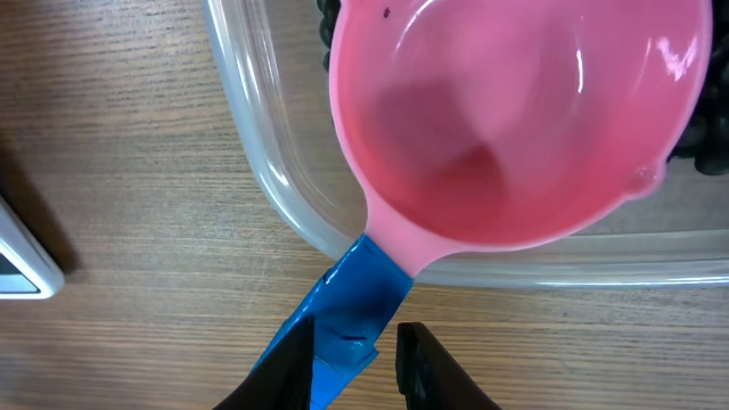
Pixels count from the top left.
Distance from the fingertips to the pink scoop @ (513,101): 9 cm.
In the plane normal to the approach direction, the tool must move to align with the blue handle @ (353,301) by 0 cm left and 1 cm up.
Relative to my fingers, the scale @ (31,275) is on my left.
Ignoring sideways offset, the scale @ (31,275) is ahead of the fingertips along the approach axis by 9 cm.
